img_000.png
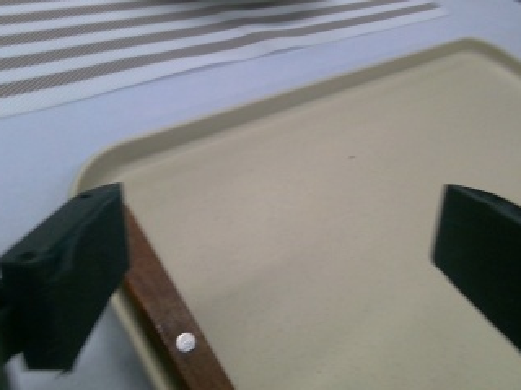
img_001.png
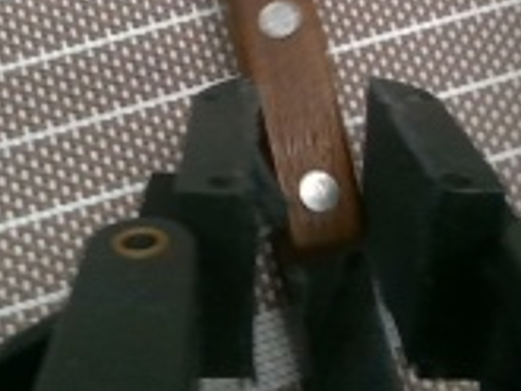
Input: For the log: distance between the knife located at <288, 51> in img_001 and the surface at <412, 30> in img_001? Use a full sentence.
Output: The distance of the knife located at <288, 51> in img_001 from the surface at <412, 30> in img_001 is about 0.032 meters.
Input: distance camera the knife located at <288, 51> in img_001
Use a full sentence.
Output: Seen from the camera, the knife located at <288, 51> in img_001 lies at a depth of 0.097 meters.
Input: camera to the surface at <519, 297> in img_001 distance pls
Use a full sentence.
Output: Relative to the camera, the surface at <519, 297> in img_001 sits at a depth of 0.069 meters.
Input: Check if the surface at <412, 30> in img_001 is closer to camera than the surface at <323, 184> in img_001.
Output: nope
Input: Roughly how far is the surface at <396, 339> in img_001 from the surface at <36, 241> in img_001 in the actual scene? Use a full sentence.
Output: The Euclidean distance from the surface at <396, 339> in img_001 to the surface at <36, 241> in img_001 measures 0.056 meters.
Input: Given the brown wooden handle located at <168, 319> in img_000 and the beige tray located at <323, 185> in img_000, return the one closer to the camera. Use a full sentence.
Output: Of the brown wooden handle located at <168, 319> in img_000 and the beige tray located at <323, 185> in img_000, nearest the camera position is the brown wooden handle.
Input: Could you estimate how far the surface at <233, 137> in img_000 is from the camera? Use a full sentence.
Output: The image puts the surface at <233, 137> in img_000 at a depth of 0.189 meters.
